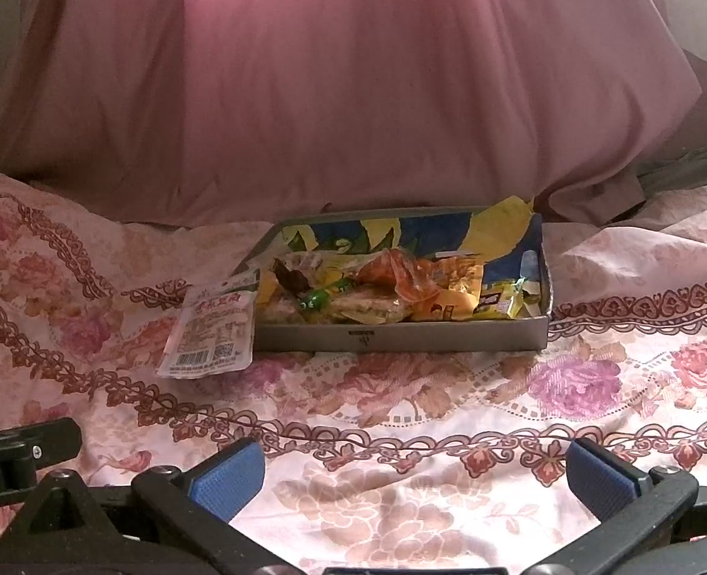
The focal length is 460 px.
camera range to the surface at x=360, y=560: 9.4 inches
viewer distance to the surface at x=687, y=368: 12.8 inches
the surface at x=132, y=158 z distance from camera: 38.1 inches
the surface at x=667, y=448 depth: 9.9 inches
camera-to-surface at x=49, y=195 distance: 29.2 inches
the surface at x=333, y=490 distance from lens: 11.4 inches
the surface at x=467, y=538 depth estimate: 9.5 inches
